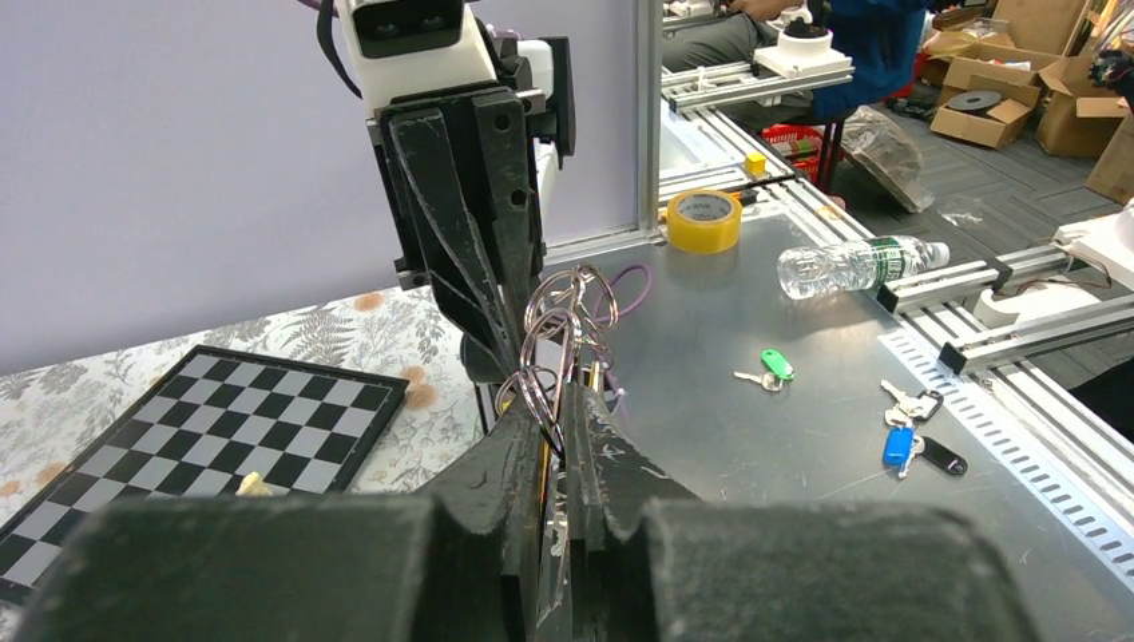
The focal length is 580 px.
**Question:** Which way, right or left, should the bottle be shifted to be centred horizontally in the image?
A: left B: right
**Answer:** A

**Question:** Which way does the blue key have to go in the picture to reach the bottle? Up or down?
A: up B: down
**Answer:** A

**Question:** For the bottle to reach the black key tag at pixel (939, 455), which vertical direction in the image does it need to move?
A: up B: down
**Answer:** B

